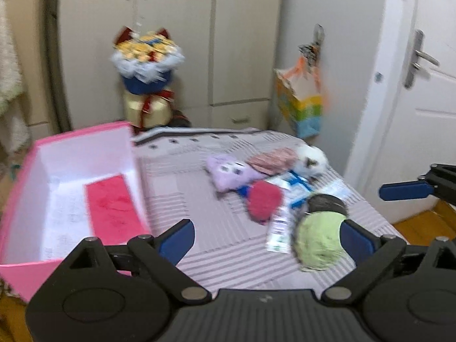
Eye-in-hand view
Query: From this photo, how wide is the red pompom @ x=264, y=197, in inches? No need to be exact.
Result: 2 inches.
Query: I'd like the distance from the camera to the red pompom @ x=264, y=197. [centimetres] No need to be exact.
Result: 38 centimetres.
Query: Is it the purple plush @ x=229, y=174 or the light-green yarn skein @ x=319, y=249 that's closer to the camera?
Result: The light-green yarn skein.
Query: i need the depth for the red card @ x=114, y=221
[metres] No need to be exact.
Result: 0.33 metres.
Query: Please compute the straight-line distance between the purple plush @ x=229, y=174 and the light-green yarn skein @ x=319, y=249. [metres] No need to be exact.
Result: 0.20 metres.
